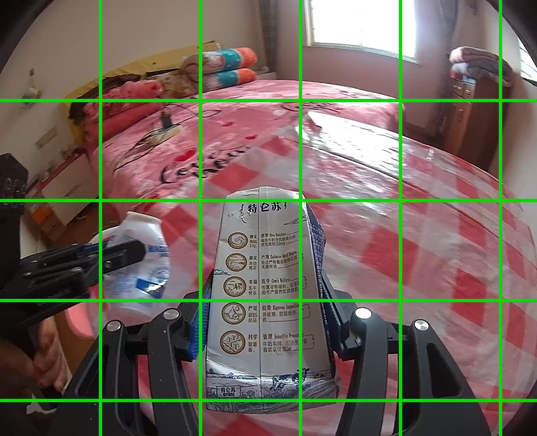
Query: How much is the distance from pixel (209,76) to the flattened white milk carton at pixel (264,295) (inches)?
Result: 79.7 inches
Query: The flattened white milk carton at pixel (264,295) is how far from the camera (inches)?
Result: 3.7 inches
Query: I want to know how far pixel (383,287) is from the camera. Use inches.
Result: 6.3 inches
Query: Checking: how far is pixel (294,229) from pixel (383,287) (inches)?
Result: 4.4 inches
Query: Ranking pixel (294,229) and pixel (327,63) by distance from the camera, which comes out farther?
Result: Pixel (327,63)
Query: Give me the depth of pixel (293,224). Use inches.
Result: 4.7 inches
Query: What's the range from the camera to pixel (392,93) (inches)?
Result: 69.3 inches
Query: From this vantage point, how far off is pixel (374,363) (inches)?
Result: 1.9 inches
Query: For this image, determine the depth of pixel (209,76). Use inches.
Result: 58.4 inches
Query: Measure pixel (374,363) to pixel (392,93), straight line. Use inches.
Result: 106.4 inches
